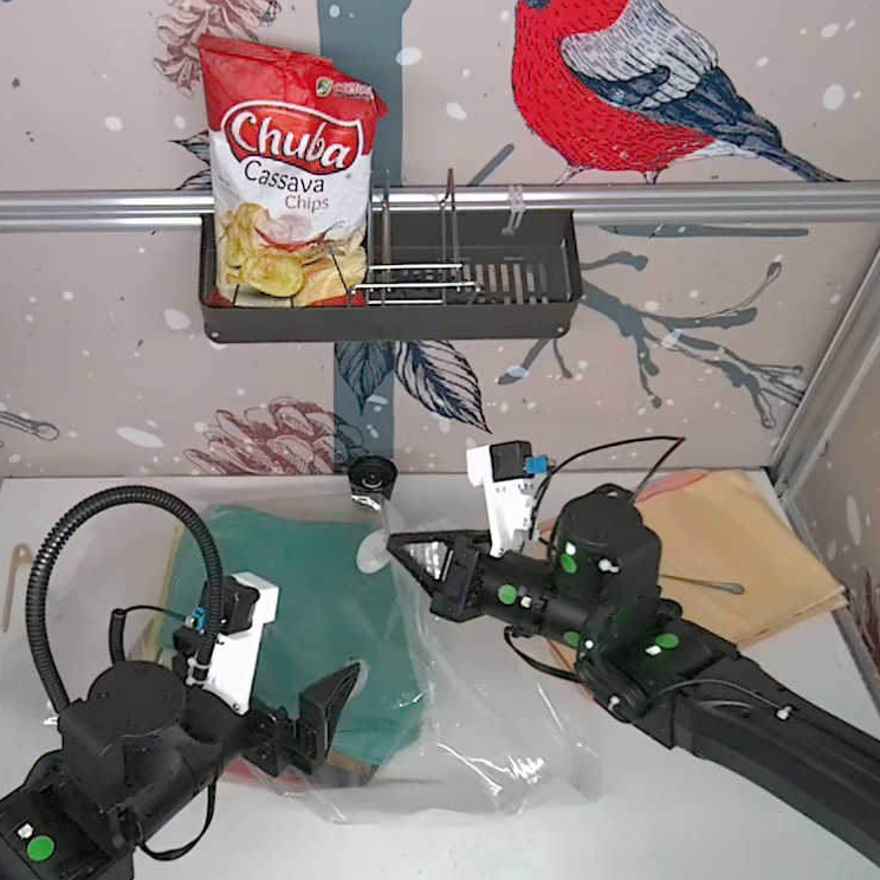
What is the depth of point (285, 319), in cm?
92.0
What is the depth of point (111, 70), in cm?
87.9
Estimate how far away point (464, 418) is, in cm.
123.7
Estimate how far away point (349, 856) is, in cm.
88.9
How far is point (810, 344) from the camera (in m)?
1.155
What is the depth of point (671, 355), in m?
1.169
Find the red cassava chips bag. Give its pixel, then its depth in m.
(288, 130), 0.786 m
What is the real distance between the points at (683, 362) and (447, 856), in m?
0.737
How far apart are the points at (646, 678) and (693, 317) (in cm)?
71.4
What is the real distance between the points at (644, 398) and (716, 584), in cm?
28.2
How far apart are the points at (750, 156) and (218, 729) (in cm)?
85.8
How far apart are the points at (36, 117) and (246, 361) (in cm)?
37.7
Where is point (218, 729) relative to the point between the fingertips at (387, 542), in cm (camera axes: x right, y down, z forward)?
-12.7, 13.0, -16.8
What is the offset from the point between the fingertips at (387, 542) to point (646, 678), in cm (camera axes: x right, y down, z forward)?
16.7, 9.5, -16.9
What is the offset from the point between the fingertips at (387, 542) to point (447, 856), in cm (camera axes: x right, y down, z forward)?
7.0, 32.2, 12.5
